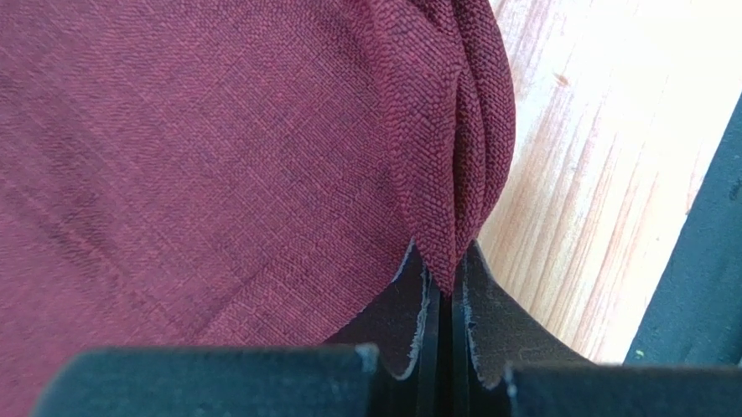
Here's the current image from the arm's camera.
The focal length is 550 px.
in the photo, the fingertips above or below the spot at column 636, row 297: above
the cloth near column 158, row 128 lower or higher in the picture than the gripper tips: higher
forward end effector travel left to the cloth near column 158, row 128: 3.0 cm
